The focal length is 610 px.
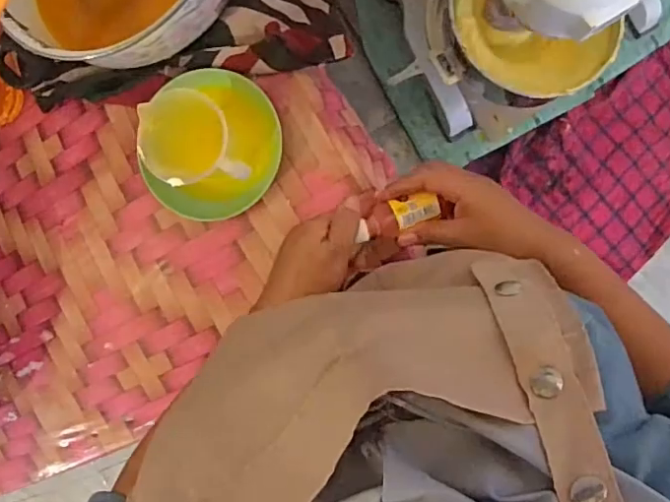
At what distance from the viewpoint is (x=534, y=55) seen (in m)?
0.871

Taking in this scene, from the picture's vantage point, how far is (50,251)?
0.604 metres

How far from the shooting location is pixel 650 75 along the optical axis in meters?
1.193

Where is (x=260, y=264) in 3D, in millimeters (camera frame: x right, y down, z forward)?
(-71, 13, 581)

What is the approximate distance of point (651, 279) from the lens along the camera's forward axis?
1.249 metres

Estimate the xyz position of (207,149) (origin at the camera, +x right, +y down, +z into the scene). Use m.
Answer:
(-0.107, -0.083, 0.491)

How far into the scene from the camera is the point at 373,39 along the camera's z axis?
123.9 cm

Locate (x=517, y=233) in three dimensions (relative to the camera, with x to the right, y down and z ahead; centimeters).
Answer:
(13.5, -1.0, 43.6)

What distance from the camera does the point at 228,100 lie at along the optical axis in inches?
21.58

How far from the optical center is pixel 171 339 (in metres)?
0.601

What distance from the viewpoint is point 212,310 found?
589 mm

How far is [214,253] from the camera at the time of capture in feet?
1.918
